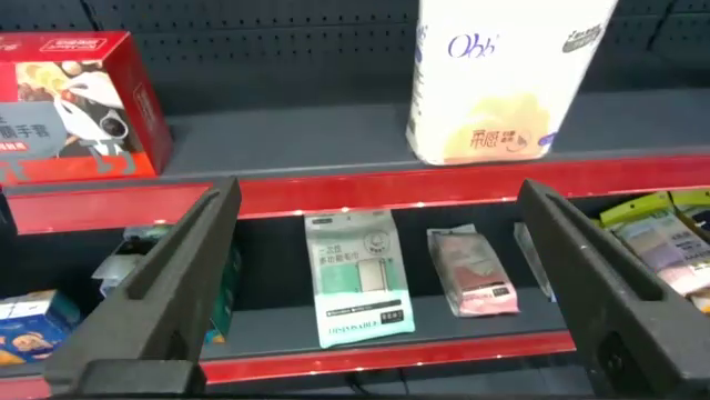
[request] distance from camera to the pack at <505, 72>? Tell me briefly.
[reply] The camera is 31.3 cm from the pack at <505, 72>.
[request] Would you say the surface at <438, 175> sits under 47 cm away from the camera?
[reply] yep
[request] how far away is the surface at <540, 331> from the camera in this shot
Tell me briefly.
[reply] Approximately 65.9 cm.
[request] distance camera the surface at <472, 221>
Tell me briefly.
[reply] About 83.0 cm from the camera.
